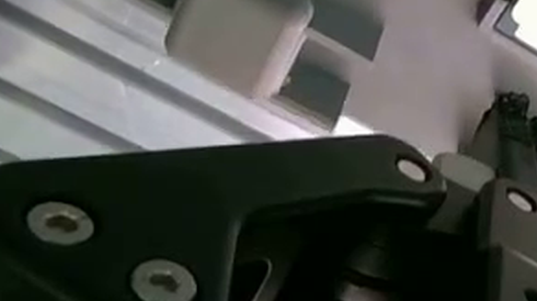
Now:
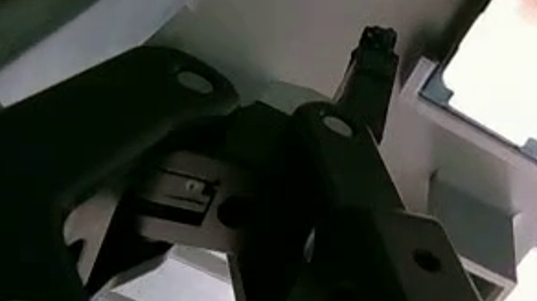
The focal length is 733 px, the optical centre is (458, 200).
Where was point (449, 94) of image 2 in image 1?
[516, 26]
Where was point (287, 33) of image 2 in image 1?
out of view
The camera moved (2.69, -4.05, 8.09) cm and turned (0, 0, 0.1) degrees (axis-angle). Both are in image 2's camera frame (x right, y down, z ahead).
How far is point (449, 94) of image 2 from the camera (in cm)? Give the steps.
In image 1: (516, 26)
Lens distortion: small
Corrected for the turn = (516, 26) rotated by (0, 0, -0.1) degrees = (516, 26)
Parallax in y = 26 − 94 = -68 px
Pixels from centre = 26 − 200 = -174 px
Depth = (focal length × move down − pixels from centre × move ahead) / parallax = (733 × (-4.05) − (-174) × 8.09) / (-68) = (-2968.65 − (-1407.66)) / (-68) = -1560.99 / (-68) = 23.0 cm
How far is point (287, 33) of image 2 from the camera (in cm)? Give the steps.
In image 1: out of view, so can't triangulate
Depth ≈ 23.2 cm
